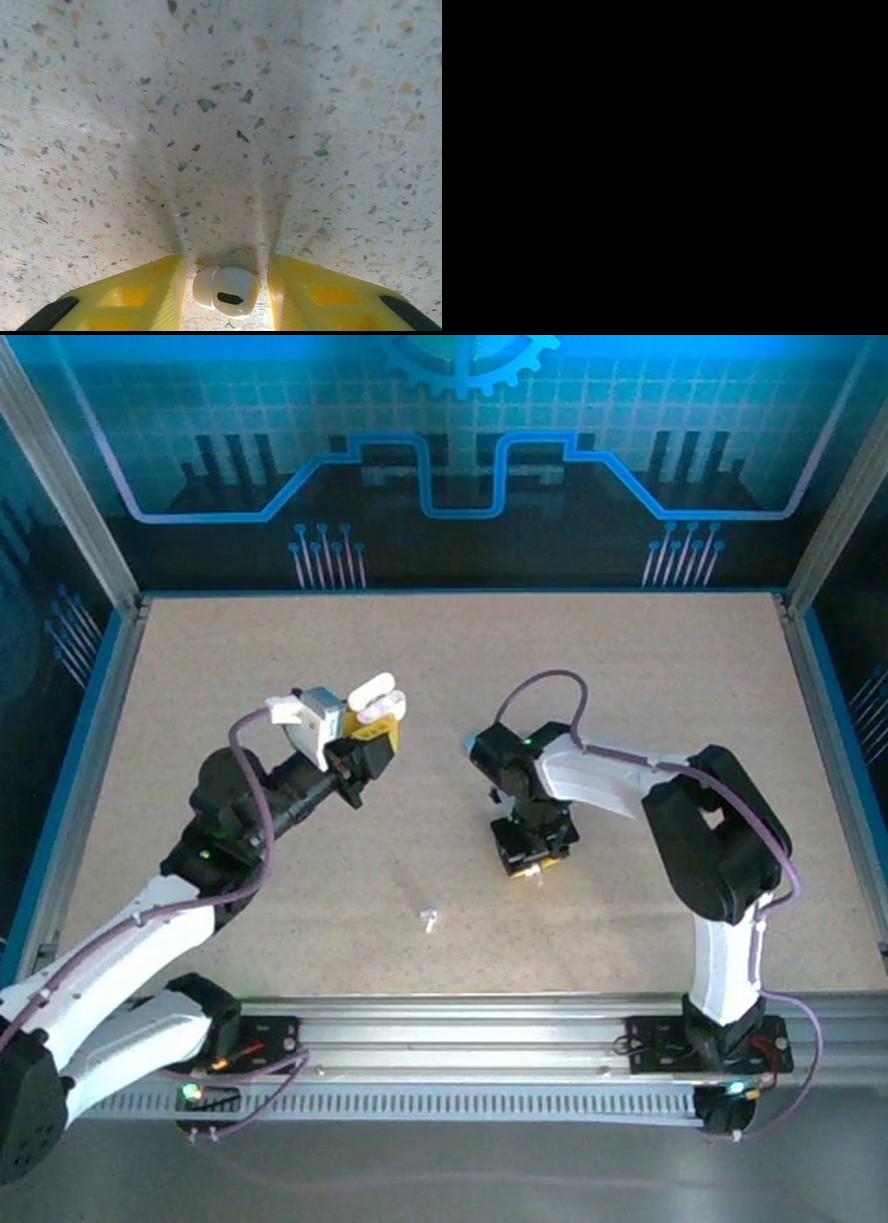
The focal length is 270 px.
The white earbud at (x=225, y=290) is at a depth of 0.084 m.
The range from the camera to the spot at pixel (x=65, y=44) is 0.058 m.
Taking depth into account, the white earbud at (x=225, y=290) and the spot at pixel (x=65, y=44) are 0.079 m apart.
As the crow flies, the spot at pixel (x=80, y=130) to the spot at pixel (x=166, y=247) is 0.045 m.
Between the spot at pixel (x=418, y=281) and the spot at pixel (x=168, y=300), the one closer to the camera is the spot at pixel (x=168, y=300).
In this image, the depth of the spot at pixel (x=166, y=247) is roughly 0.090 m.
